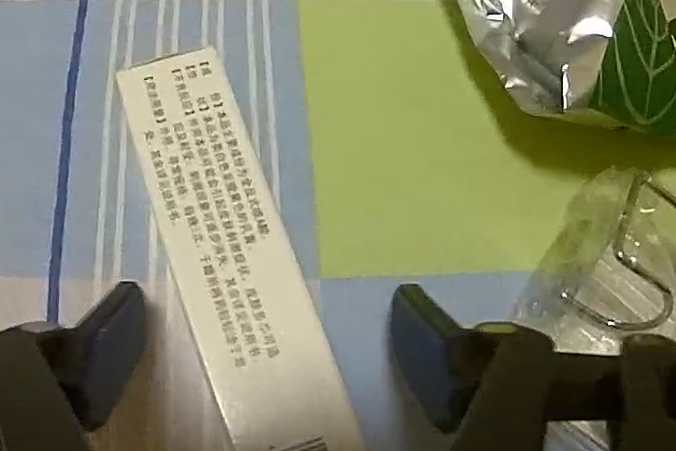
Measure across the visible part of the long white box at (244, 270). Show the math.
True span ≈ 2.7 cm
Edges: (177, 294), (294, 254)
Apparent span = sqrt((294 - 177)^2 + (294 - 254)^2) = 124 px
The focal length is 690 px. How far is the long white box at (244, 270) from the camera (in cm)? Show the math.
Depth = focal length * true span / apparent span = 690 * 2.7 / 124 = 15.0 cm
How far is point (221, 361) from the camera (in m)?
0.14
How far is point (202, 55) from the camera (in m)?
0.17
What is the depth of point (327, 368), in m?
0.14
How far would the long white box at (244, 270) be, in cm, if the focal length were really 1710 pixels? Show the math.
Depth = focal length * true span / apparent span = 1710 * 2.7 / 124 = 37.2 cm
